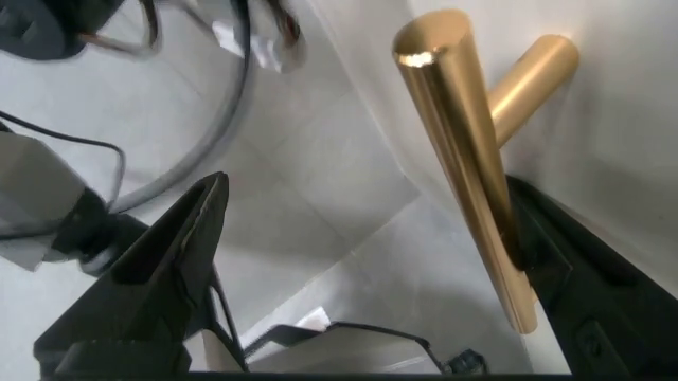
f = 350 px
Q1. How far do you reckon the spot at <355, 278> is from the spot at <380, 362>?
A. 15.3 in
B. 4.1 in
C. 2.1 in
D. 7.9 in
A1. A

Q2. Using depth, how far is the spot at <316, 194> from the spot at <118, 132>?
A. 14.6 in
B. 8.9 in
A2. A

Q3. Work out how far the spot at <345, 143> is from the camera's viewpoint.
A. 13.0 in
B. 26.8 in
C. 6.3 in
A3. B

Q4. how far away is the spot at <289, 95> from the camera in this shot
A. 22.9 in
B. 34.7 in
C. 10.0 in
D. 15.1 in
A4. A

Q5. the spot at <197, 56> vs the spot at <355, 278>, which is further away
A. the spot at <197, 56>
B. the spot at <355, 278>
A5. B

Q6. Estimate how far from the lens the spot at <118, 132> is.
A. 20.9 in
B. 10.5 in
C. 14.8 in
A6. A

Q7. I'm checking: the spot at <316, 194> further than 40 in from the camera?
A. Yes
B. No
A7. B

